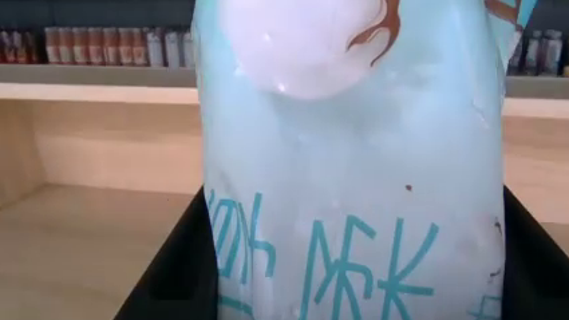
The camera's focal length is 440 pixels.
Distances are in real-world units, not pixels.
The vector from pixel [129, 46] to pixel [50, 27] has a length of 54 centimeters.
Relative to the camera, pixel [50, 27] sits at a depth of 226 centimeters.
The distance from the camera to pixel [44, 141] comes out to 62 centimeters.
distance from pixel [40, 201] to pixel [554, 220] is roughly 63 centimeters
